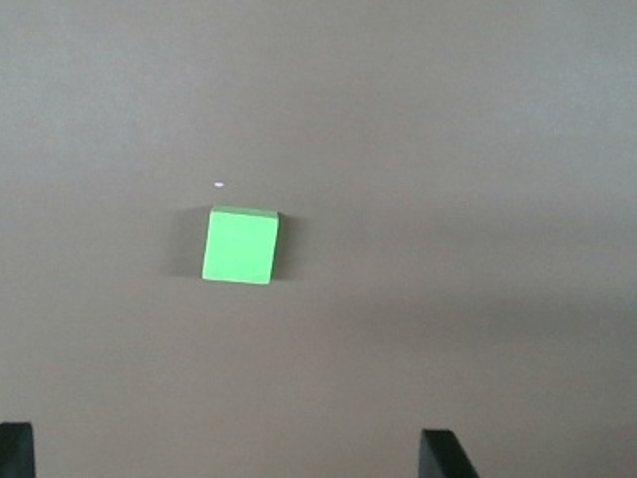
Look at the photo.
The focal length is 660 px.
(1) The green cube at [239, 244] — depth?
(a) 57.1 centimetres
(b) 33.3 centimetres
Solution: a
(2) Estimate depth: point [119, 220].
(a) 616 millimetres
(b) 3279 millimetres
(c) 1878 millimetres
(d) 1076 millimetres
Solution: a
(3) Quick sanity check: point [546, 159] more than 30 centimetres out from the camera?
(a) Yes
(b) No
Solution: a
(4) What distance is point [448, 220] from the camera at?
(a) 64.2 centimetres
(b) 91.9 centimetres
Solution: a
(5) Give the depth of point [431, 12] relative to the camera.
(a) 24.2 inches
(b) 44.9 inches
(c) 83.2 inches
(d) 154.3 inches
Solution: a
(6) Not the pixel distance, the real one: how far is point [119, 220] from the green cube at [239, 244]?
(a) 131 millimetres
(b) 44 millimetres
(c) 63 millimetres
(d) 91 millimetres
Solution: a
